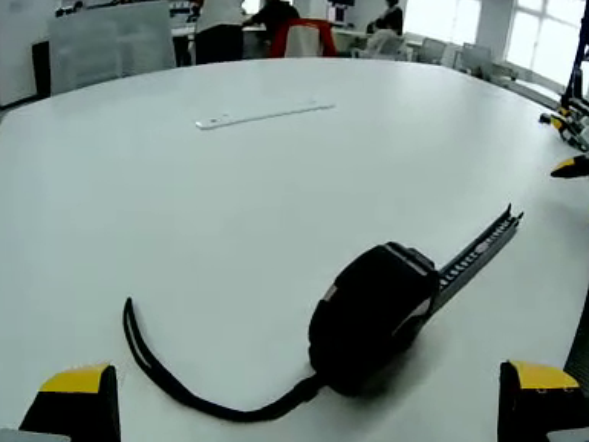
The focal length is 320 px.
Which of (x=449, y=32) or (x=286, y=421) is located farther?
(x=449, y=32)

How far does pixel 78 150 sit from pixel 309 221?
16.00 inches

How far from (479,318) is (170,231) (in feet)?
0.978

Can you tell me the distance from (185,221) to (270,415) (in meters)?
0.211

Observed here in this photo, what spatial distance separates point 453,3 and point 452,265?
6.625 metres

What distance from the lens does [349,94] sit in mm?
754

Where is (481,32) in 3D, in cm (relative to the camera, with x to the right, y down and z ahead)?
(330.2, -340.8, 441.1)

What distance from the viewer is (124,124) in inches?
20.75

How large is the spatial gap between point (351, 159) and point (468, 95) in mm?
818

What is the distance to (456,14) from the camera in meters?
4.629

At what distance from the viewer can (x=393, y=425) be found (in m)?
0.170

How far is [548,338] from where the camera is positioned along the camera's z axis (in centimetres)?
21.1

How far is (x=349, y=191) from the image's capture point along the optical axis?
383 millimetres

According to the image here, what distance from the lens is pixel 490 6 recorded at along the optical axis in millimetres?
4065

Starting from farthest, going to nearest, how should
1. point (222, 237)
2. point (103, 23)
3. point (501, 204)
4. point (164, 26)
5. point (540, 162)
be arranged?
point (164, 26), point (103, 23), point (540, 162), point (501, 204), point (222, 237)

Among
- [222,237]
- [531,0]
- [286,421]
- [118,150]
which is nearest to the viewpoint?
[286,421]

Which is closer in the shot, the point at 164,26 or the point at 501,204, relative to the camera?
the point at 501,204

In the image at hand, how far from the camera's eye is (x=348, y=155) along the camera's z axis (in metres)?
0.464

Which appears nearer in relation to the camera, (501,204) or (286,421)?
(286,421)

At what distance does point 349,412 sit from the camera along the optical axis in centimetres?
17.9

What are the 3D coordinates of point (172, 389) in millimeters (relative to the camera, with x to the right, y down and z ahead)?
(-81, 108, 179)

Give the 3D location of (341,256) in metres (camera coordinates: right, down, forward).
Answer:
(0.043, 0.033, 0.294)

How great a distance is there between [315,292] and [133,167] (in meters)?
0.308
